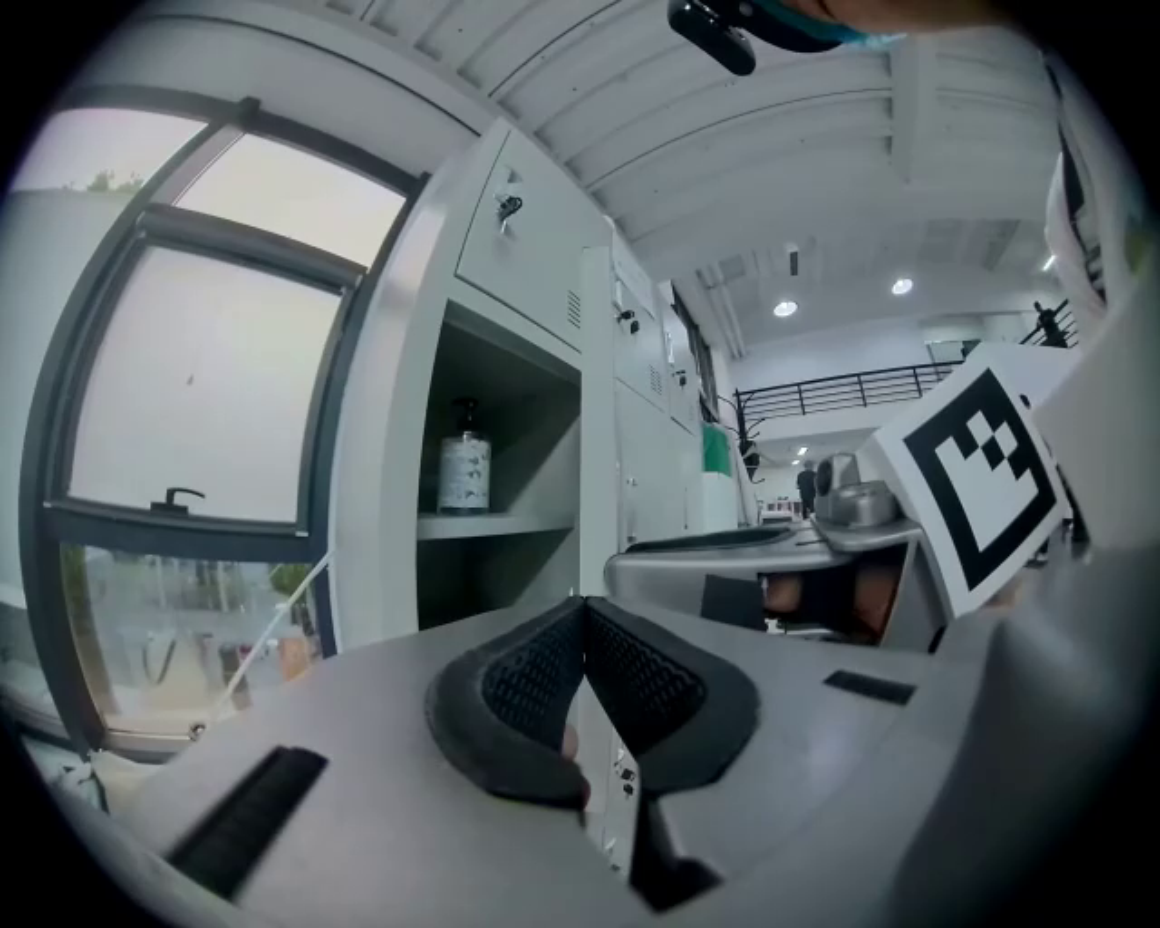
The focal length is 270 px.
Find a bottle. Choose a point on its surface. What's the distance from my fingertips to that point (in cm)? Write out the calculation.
Where the fingertips would meet: pixel (600, 586), depth ≈ 11.0 cm
Bottle: pixel (464, 452), depth ≈ 35.2 cm
Forward = object depth - fingertip depth = 35.2 - 11.0 = 24.2 cm
Right of the fingertips ≈ -16.6 cm
Down from the fingertips ≈ -6.6 cm
Straight-line distance = sqrt(forward^2 + right^2 + down^2) = sqrt(24.2^2 + (-16.6)^2 + (-6.6)^2) = 30.1 cm
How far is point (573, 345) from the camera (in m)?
0.381
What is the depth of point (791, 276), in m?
3.799
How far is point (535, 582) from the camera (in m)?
0.468
